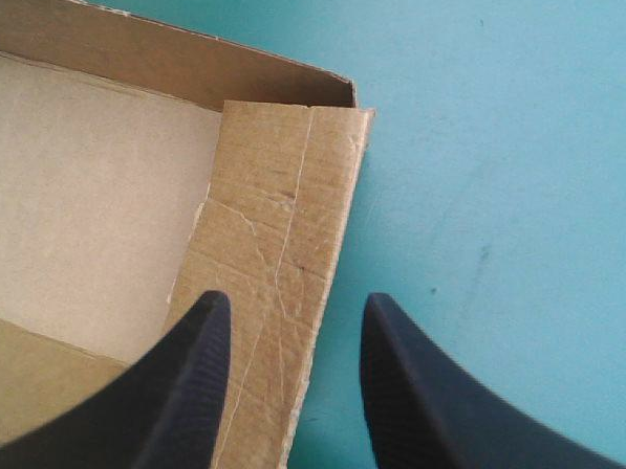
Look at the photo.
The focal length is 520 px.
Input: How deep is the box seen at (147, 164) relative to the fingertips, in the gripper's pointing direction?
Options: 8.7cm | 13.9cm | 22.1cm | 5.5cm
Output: 22.1cm
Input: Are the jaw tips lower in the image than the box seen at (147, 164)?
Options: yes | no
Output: yes
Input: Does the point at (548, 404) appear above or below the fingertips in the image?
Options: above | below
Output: below
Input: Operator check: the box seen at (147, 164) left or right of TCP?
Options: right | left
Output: left
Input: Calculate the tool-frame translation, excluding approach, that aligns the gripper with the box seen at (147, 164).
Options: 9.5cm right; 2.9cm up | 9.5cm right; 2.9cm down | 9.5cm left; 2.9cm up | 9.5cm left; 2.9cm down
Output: 9.5cm left; 2.9cm down
